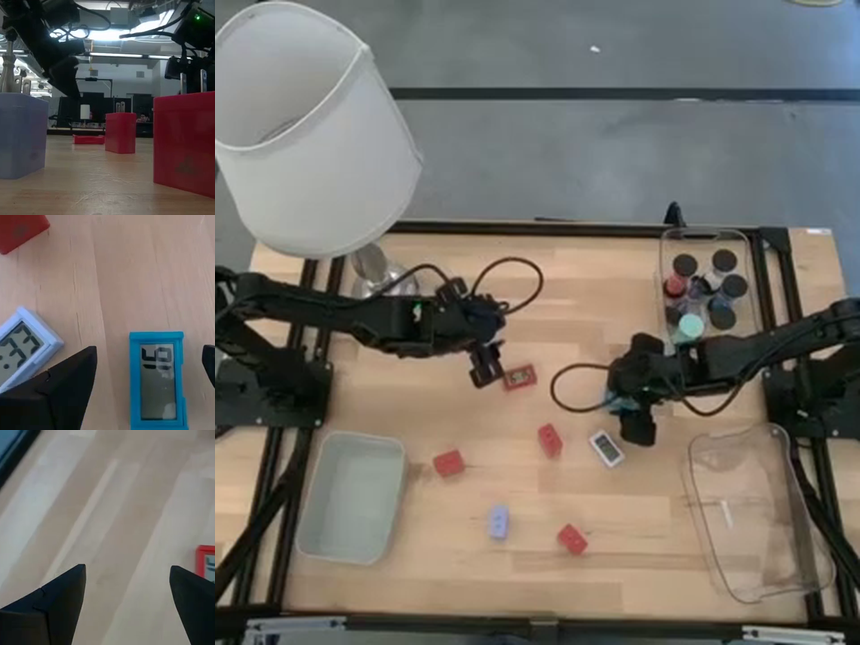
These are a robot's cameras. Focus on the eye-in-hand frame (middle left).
[request] To get the tool pointing straight at the red block at pixel (3, 230), which way do I go and by how much? Answer in a sentence.
[reply] Shift 100 millimeters left and 68 millimeters up.
[request] How far ahead of the fingertips is the red block at pixel (3, 230), measured along the gripper's pointing direction? Tell me briefly.
[reply] Roughly 49 millimeters ahead of the tips.
